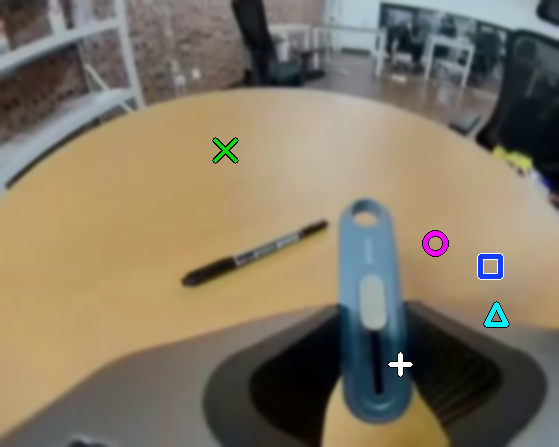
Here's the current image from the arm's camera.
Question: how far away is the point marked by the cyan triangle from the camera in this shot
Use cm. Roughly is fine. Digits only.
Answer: 14

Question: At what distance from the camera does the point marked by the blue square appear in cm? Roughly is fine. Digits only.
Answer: 17

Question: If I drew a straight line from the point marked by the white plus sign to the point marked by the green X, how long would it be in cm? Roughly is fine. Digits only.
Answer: 36

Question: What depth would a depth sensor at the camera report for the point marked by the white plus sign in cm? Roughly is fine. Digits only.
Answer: 8

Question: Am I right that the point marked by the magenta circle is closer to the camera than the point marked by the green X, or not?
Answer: Yep

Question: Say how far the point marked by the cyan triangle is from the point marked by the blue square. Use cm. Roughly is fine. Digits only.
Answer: 5

